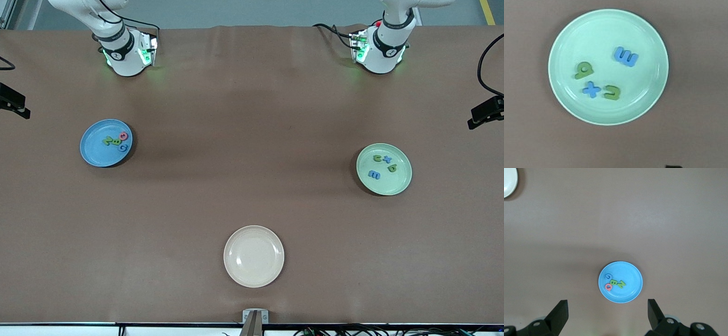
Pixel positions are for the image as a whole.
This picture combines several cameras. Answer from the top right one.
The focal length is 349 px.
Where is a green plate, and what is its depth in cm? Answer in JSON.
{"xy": [598, 29], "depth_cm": 58.6}
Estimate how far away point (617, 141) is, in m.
0.63
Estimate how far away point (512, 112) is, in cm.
61.9
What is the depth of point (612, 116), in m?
0.61
